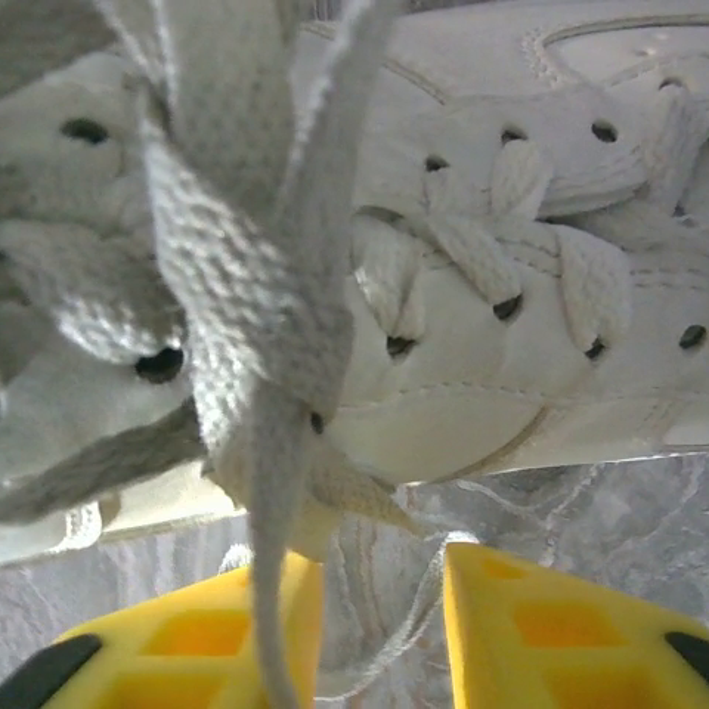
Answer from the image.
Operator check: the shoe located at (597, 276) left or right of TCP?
Right, that's it.

